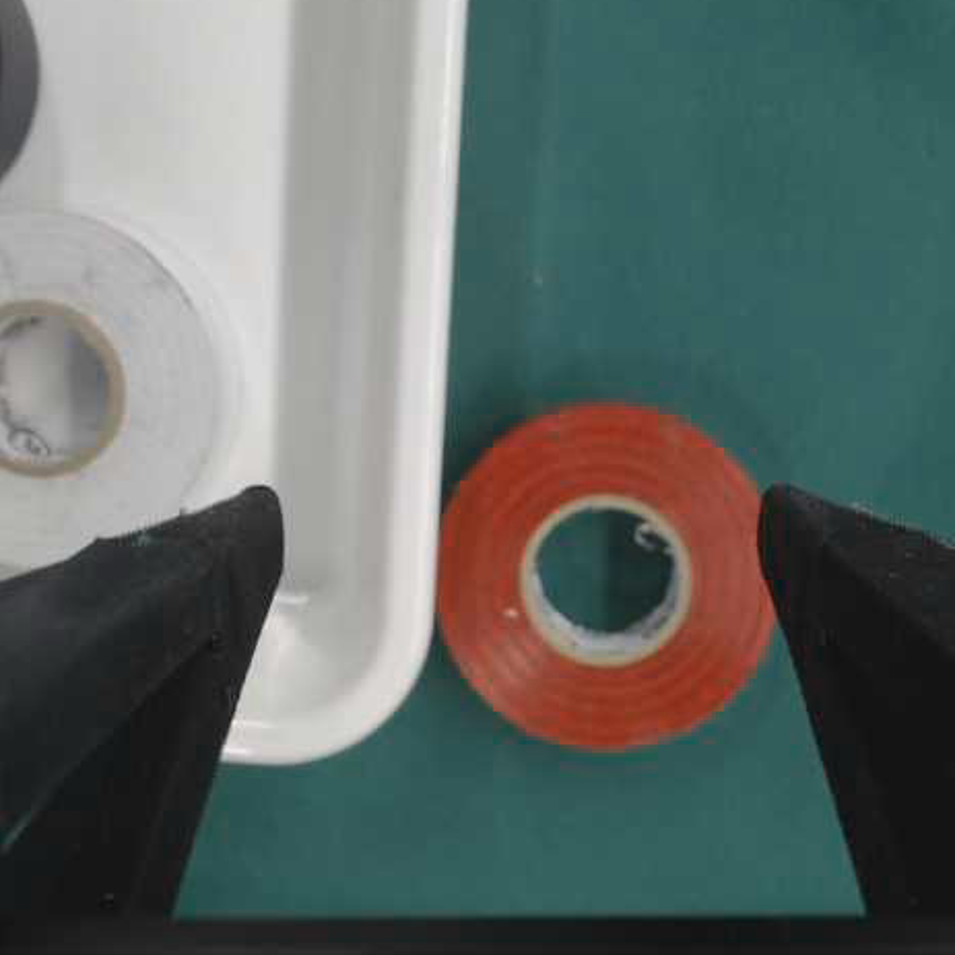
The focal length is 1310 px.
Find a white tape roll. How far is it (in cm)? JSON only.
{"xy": [52, 382], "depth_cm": 29.8}
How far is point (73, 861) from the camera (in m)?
0.125
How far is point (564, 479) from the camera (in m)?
0.277
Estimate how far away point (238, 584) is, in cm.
14.6
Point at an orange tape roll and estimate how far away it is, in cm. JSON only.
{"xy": [605, 692], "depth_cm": 28.3}
